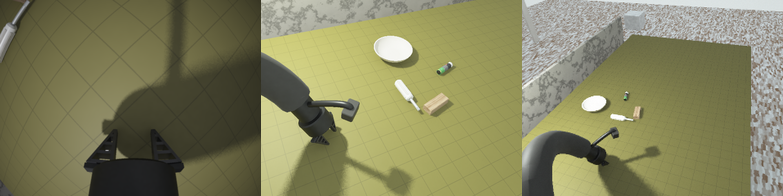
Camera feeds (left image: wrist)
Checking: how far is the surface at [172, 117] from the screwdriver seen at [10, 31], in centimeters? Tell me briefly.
The Euclidean distance from the surface at [172, 117] to the screwdriver seen at [10, 31] measures 26.5cm.
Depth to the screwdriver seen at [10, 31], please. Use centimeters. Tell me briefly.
In this image, the depth of the screwdriver seen at [10, 31] is roughly 11.9cm.
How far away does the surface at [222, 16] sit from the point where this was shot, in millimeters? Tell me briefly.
The surface at [222, 16] has a depth from the camera of 116mm.
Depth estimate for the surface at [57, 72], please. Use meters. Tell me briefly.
The surface at [57, 72] lies at roughly 0.139m from the camera.
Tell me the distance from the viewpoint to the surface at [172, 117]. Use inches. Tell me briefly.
The surface at [172, 117] is at a depth of 5.4in.
